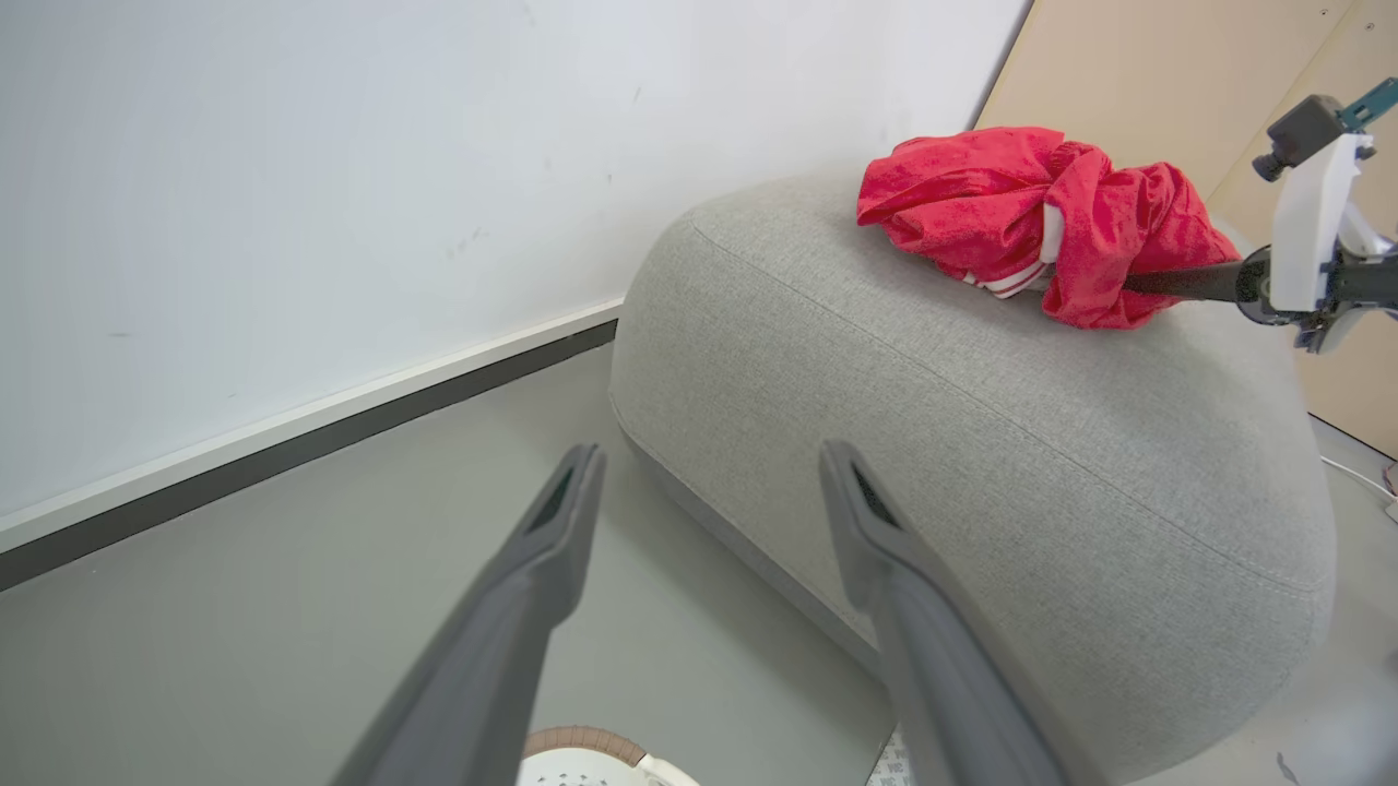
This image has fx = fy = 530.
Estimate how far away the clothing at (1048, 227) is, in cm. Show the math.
True size ≈ 9.6 cm
Edge pixels: (1031, 287), (1073, 141)
Size in the image = √((1073 − 1031)² + (287 − 141)²) = 152 px
Depth = focal length × true size / size in the image = 530 × 9.6 / 152 = 33.5 cm
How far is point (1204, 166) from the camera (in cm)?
116.9
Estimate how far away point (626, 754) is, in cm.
30.2
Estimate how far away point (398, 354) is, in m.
0.579
